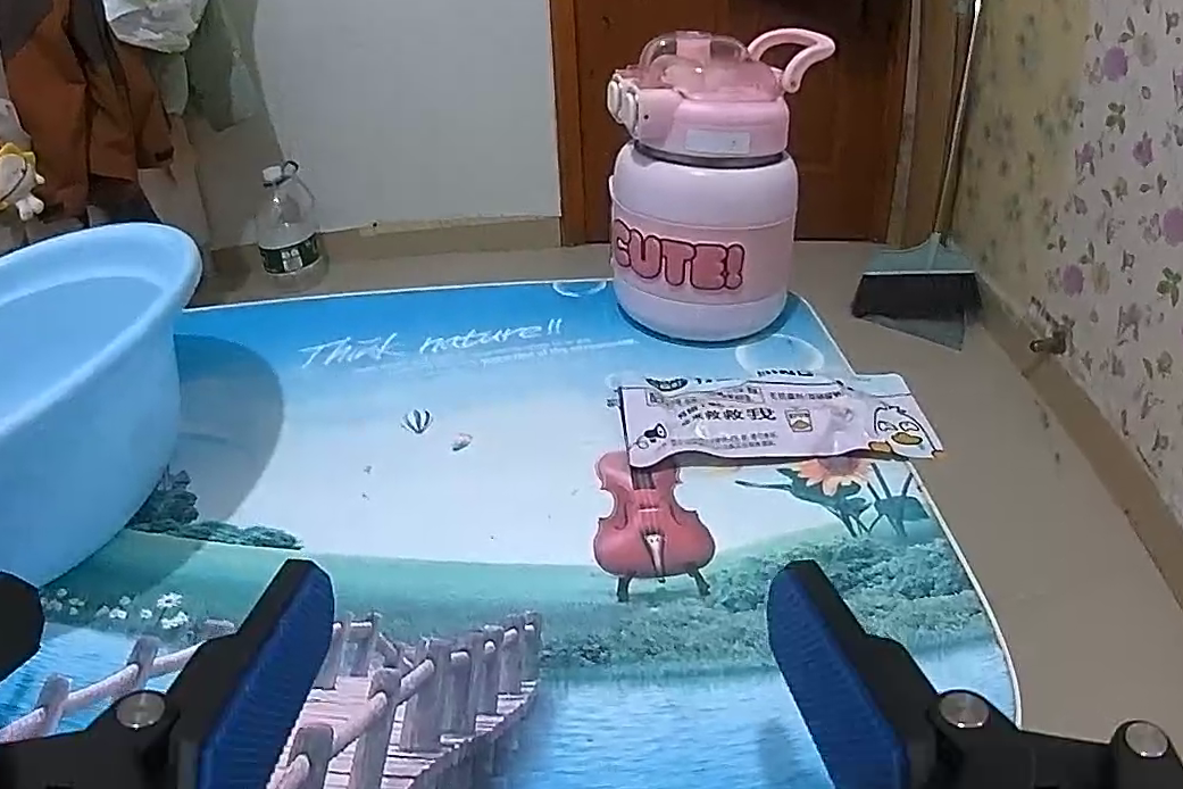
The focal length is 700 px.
1. Find the true width of the pink bottle.
10.0 centimetres wide.
2. What's the camera's distance to the pink bottle?
Looks like 33.6 centimetres.
3. Along the viewing direction, how far away is the flat white sachet?
30.3 centimetres.
